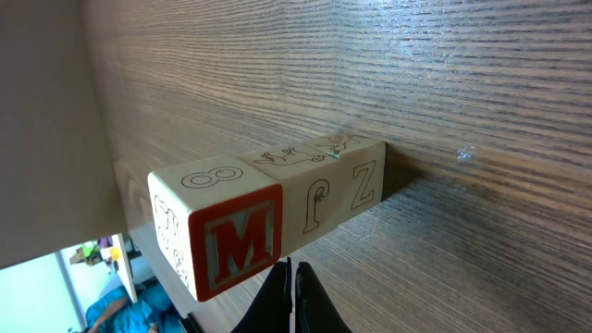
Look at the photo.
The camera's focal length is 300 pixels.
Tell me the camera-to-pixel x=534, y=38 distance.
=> 3.4 inches
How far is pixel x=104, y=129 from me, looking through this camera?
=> 25.4 inches
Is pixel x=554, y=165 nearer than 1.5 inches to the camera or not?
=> nope
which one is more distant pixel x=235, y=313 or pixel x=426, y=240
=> pixel x=235, y=313
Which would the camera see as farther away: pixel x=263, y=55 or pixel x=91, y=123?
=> pixel x=91, y=123
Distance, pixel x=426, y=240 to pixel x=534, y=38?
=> 3.2 inches
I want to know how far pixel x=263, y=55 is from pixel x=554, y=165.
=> 5.8 inches
